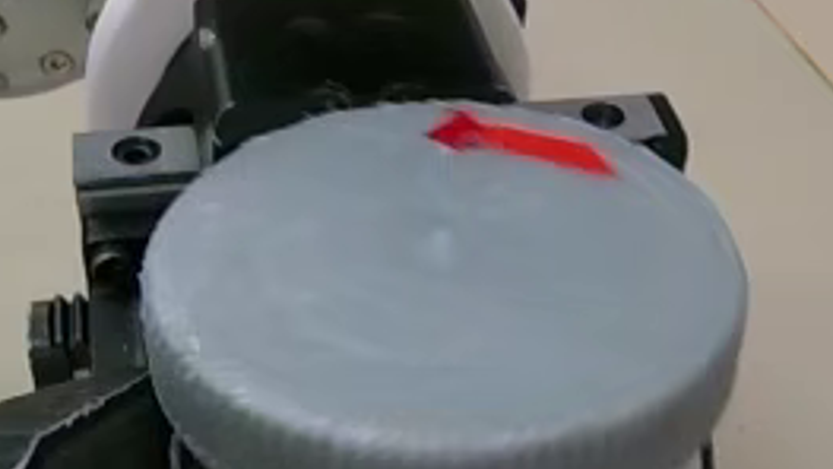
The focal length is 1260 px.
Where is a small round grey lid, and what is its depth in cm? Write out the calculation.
Location: (435, 321)
Endpoints: (144, 321), (742, 321)
Apparent span = 742 - 144 = 598 px
Real span ≈ 4.2 cm
Distance = focal length * real span / apparent span = 1260 * 4.2 / 598 = 8.8 cm
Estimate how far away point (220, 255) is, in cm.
9.4
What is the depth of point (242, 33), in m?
0.151
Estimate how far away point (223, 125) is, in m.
0.139
